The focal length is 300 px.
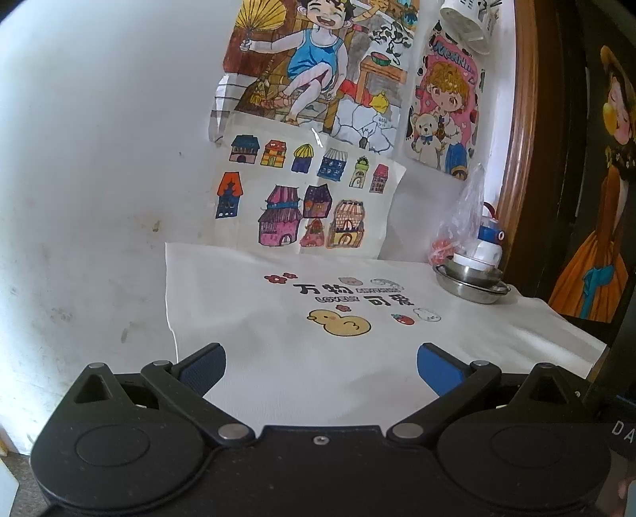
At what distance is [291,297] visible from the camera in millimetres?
374

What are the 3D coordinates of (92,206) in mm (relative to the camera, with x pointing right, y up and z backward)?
(-374, 111, -372)

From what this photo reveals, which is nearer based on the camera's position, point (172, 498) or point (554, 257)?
point (172, 498)

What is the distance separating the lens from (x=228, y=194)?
479 millimetres

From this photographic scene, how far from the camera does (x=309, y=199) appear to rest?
21.49 inches

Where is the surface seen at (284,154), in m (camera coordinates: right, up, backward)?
(-0.065, 0.211, -0.495)

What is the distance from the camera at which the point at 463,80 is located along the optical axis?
1.971 ft

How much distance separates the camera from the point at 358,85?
0.502 m

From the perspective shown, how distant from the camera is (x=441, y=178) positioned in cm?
68.1

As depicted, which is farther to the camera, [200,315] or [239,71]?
[239,71]

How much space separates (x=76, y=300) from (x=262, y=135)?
45.1 cm

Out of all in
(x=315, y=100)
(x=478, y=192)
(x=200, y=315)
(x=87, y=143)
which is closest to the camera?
(x=200, y=315)

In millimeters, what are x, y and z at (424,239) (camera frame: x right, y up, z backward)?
(263, 87, -723)

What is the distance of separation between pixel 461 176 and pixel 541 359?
0.555m

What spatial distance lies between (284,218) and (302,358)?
33.9 centimetres

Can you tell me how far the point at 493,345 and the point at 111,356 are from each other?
66.6cm

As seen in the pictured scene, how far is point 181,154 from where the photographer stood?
0.417 m

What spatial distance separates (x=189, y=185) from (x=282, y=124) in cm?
19.2

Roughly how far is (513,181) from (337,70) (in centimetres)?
56.0

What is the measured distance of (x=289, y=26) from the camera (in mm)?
391

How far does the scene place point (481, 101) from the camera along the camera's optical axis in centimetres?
65.5

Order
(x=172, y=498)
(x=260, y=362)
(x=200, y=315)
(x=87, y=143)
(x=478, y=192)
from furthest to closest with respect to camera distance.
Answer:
(x=478, y=192)
(x=87, y=143)
(x=200, y=315)
(x=260, y=362)
(x=172, y=498)

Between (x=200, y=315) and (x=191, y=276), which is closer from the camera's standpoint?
(x=200, y=315)
